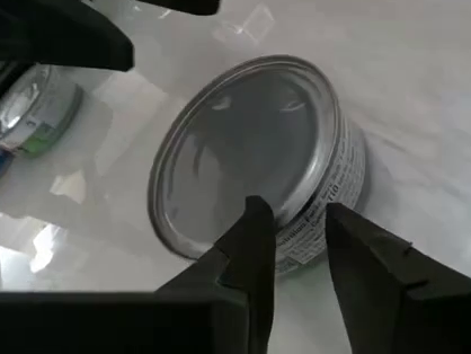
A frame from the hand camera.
[request] How wide is the can at (34, 112), for grasping purposes? A rough figure will do.
[reply] roughly 75 millimeters
[request] Find the distance between the can at (34, 112) and the camera. A rough figure will do.
[reply] roughly 299 millimeters
